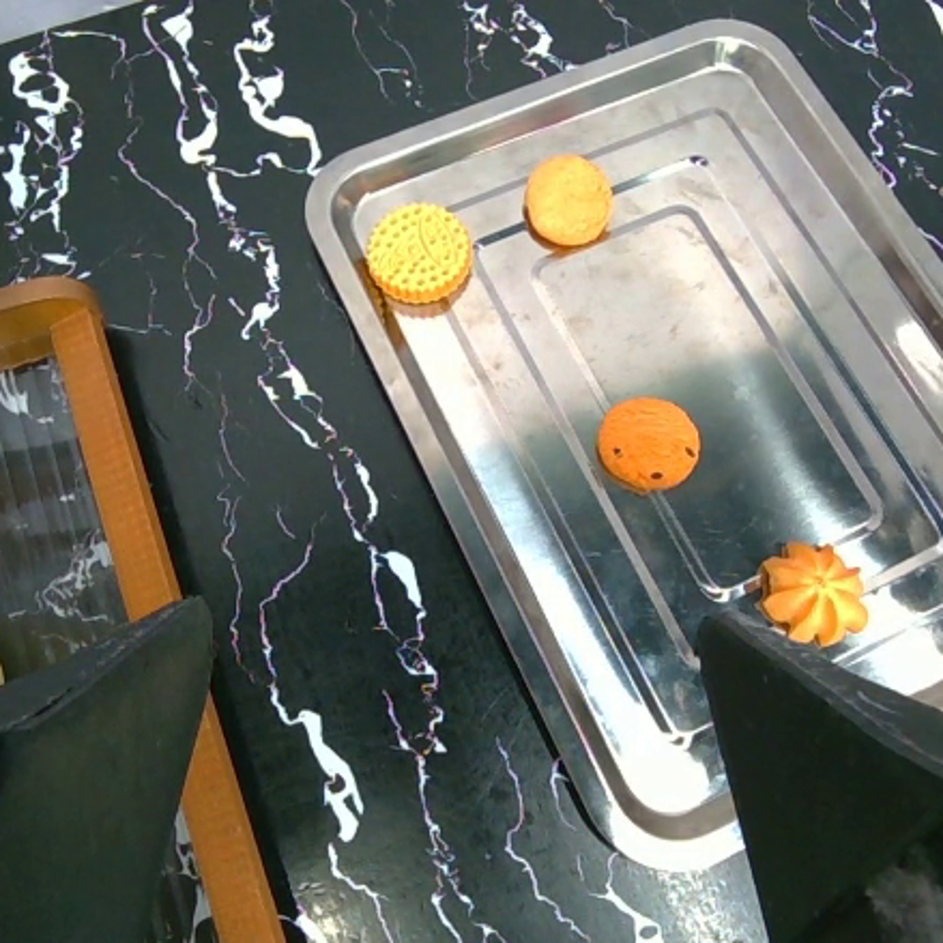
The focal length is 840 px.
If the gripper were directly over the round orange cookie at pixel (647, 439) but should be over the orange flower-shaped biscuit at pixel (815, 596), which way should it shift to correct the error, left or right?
Right.
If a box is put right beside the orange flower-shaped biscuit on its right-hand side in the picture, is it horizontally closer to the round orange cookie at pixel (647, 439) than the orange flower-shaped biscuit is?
No.
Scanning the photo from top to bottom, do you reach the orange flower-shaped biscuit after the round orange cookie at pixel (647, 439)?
Yes.
